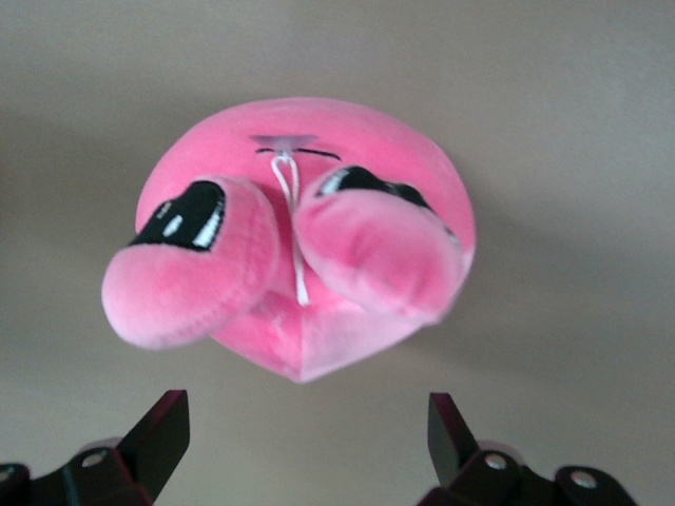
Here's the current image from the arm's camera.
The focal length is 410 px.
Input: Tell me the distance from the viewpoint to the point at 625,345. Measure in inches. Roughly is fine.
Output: 13 inches
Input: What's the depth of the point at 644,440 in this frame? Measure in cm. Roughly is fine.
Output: 35 centimeters
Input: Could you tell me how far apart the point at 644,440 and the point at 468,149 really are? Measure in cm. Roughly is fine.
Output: 30 centimeters
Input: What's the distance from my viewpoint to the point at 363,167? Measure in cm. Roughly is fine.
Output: 14 centimeters
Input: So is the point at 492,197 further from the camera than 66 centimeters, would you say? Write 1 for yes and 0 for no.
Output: 0
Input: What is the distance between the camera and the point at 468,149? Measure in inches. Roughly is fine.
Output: 11 inches
